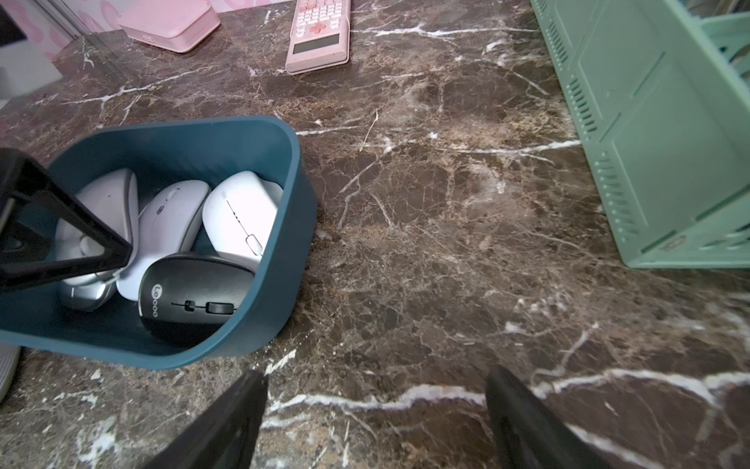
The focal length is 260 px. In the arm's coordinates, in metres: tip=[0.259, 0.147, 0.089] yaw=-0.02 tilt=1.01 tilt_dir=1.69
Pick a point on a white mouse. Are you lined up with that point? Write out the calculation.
White mouse: at (170, 215)
Spot straight below the gripper: (399, 392)
Offset right in the image ≈ -0.191 m
Offset up in the image ≈ 0.122 m
Image right, in the arm's axes = (cos(yaw), sin(yaw)) = (cos(-0.02), sin(-0.02)) = (1.000, -0.020)
Image up, in the arm's axes = (-sin(yaw), cos(yaw)) = (0.020, 1.000)
Move = offset right * image right + offset up * image up = -0.191 * (1.000, -0.020) + 0.122 * (0.020, 1.000) = (-0.189, 0.126) m
Goal = tip + move = (0.259, 0.147) + (-0.189, 0.126) = (0.070, 0.273) m
Length of the move = sqrt((-0.189)^2 + 0.126^2) = 0.227 m
Lined up (within 0.02 m)? 0.227 >= 0.02, so no
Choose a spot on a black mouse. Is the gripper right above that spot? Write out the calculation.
Black mouse: at (193, 287)
Spot straight below the gripper: (399, 392)
Offset right in the image ≈ -0.129 m
Offset up in the image ≈ 0.054 m
Image right, in the arm's axes = (cos(yaw), sin(yaw)) = (cos(-0.02), sin(-0.02)) = (1.000, -0.020)
Image up, in the arm's axes = (-sin(yaw), cos(yaw)) = (0.020, 1.000)
Move = offset right * image right + offset up * image up = -0.129 * (1.000, -0.020) + 0.054 * (0.020, 1.000) = (-0.128, 0.057) m
Goal = tip + move = (0.259, 0.147) + (-0.128, 0.057) = (0.131, 0.204) m
Length of the move = sqrt((-0.128)^2 + 0.057^2) = 0.140 m
Lined up (within 0.02 m)? 0.140 >= 0.02, so no
